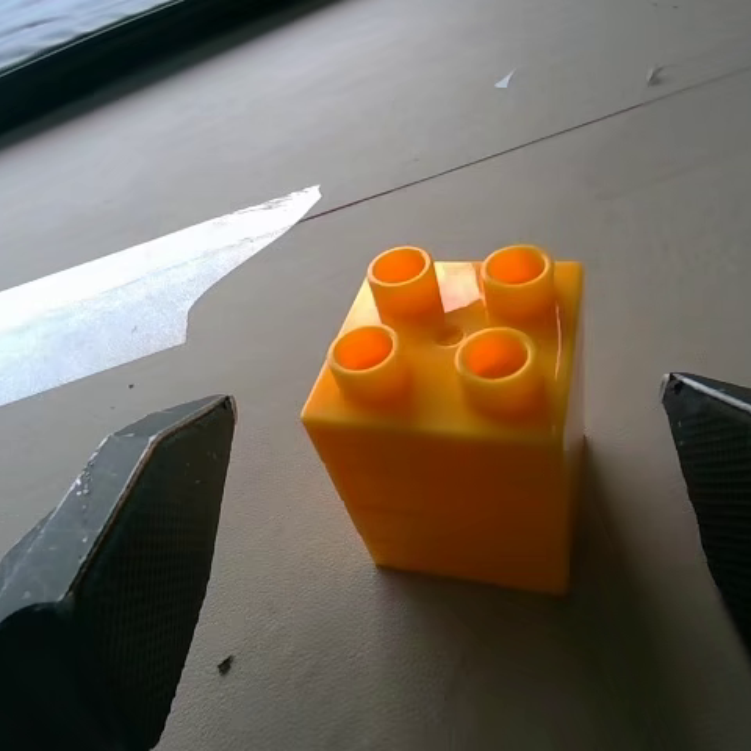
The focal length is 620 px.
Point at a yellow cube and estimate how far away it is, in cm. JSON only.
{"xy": [448, 410], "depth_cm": 8.1}
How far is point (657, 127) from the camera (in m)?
0.189
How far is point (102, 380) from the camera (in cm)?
17.4
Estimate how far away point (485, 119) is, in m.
0.221
